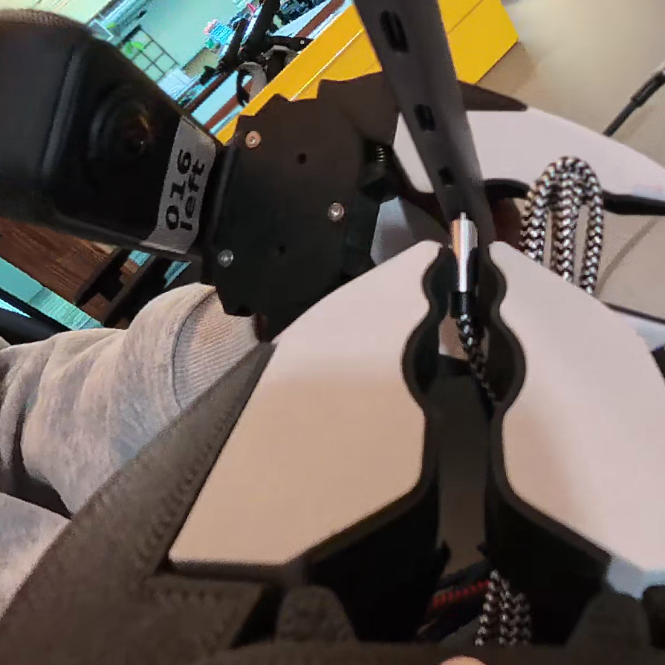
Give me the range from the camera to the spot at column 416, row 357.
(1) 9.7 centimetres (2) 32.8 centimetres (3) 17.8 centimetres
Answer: 1
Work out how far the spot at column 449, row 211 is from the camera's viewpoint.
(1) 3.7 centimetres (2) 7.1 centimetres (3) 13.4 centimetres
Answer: 3
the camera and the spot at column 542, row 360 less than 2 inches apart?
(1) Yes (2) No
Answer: 2
